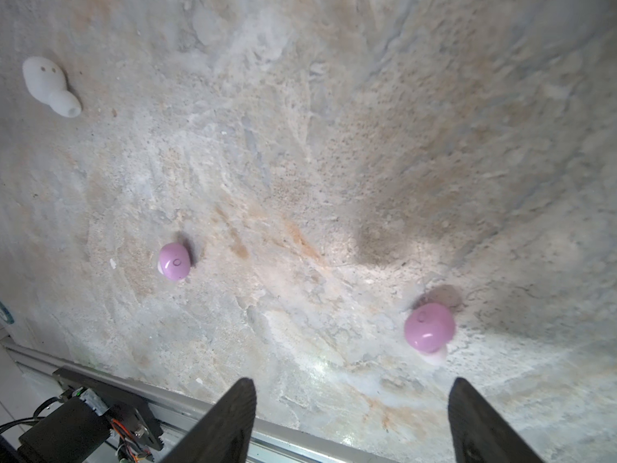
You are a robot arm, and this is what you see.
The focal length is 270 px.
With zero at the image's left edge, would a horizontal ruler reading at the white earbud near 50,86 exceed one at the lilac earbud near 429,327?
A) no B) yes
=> A
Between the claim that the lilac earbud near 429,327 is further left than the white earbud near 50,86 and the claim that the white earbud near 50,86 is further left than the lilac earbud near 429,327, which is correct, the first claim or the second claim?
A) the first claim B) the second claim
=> B
